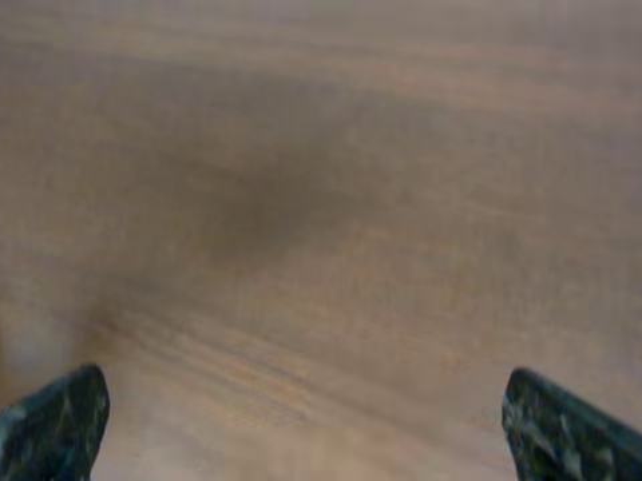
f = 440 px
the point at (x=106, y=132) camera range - 0.420 m
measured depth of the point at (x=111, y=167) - 0.401 m
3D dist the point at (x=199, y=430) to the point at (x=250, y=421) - 0.037 m
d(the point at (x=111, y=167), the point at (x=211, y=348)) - 0.206 m
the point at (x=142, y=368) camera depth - 0.320 m
